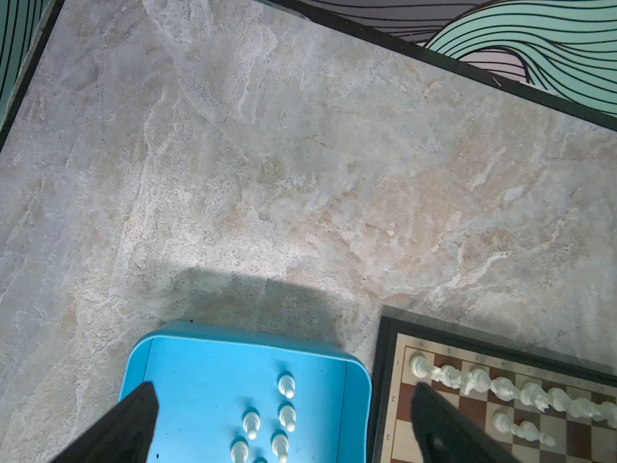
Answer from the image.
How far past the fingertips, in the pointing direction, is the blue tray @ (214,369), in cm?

About 10.8 centimeters.

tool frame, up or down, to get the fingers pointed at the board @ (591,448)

Down.

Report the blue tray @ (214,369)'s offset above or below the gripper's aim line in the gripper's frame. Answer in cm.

11.8 centimeters down.

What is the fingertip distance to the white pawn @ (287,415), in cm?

About 17.2 centimeters.

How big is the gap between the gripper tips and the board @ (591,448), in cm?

About 39.3 centimeters.

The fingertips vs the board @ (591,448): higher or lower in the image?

Higher.

